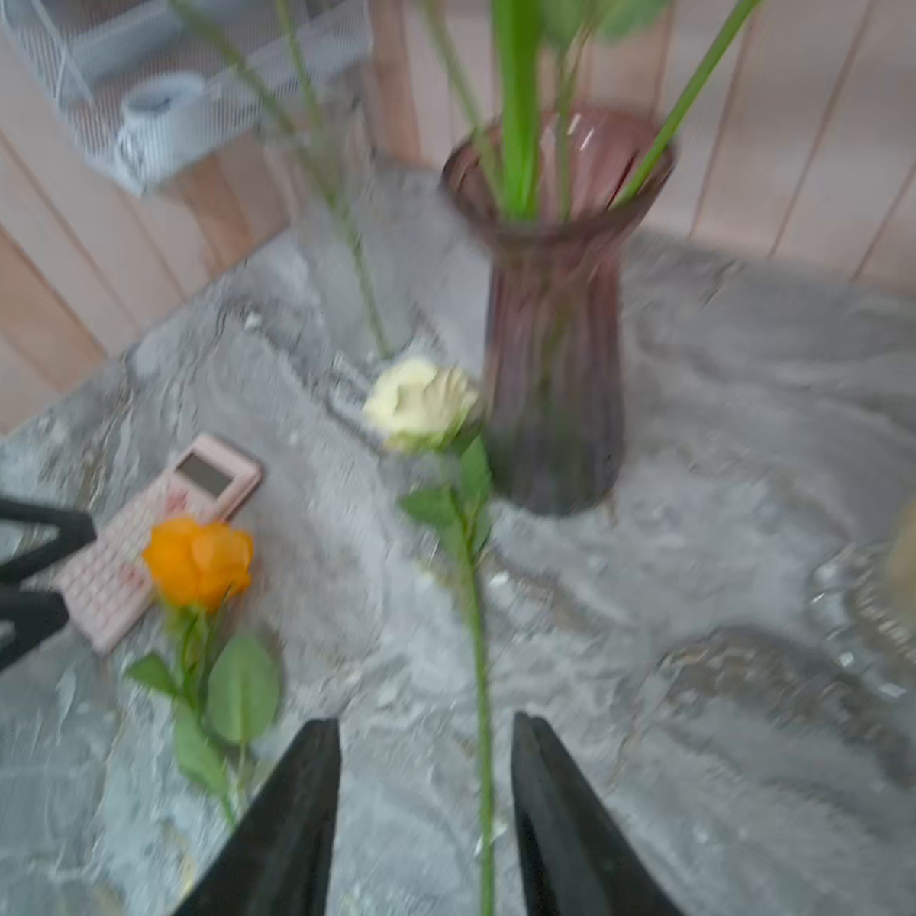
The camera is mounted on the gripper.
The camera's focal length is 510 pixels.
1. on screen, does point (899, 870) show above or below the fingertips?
Below.
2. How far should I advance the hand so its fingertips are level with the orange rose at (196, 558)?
Roughly 21.4cm.
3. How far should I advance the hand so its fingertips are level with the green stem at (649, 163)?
Roughly 17.7cm.
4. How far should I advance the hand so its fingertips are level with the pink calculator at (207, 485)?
Roughly 31.6cm.
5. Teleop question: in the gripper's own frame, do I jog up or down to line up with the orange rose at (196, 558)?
Down.
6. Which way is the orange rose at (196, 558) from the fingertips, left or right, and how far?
Left 15.9cm.
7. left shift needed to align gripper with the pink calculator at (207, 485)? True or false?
True.
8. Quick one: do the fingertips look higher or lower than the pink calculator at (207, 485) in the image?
Lower.
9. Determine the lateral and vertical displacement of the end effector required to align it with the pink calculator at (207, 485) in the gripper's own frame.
Left 19.3cm, down 13.1cm.
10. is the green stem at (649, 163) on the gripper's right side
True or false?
True.
